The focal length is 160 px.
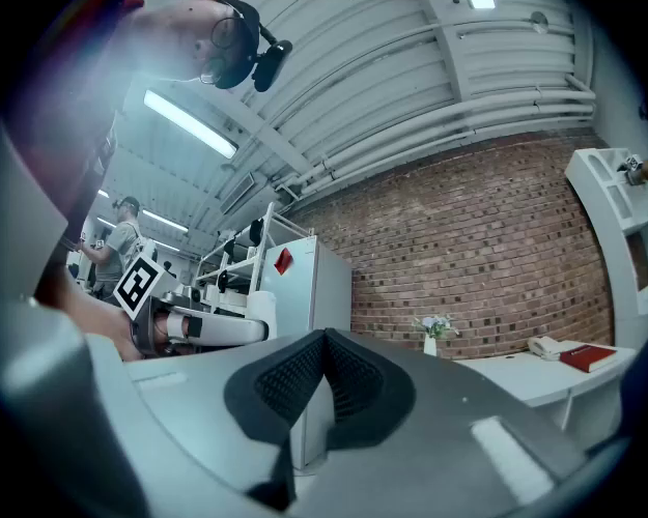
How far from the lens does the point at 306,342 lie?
91mm

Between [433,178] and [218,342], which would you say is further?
[433,178]

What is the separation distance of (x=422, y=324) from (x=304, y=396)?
964 millimetres

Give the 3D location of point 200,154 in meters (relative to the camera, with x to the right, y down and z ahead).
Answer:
(-1.780, -1.495, 1.657)

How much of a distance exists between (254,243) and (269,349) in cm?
131.5

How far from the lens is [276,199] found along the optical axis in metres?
2.136

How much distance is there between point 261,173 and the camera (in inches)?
81.58

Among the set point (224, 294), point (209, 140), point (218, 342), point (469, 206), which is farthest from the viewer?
point (224, 294)

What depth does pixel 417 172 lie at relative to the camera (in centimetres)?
126.0

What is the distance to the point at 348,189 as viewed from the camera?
1765mm

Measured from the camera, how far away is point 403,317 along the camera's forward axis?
1030 millimetres

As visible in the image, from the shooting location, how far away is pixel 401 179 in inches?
53.12

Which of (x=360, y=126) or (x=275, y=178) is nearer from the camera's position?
(x=360, y=126)

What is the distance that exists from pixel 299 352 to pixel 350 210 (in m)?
1.692

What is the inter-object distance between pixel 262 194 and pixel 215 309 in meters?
1.620

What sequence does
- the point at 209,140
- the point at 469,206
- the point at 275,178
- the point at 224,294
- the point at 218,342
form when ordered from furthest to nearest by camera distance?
the point at 275,178, the point at 224,294, the point at 209,140, the point at 469,206, the point at 218,342

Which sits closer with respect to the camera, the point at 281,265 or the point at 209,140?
the point at 281,265

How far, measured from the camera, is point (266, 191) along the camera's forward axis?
199.4 centimetres

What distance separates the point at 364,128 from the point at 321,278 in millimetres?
1629

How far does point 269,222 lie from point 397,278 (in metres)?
1.177

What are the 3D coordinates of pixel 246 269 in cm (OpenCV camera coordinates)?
(-77.9, 11.0, 147.5)

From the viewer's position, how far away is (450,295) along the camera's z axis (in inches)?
34.38

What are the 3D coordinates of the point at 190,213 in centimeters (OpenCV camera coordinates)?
(-332.8, -111.6, 312.7)
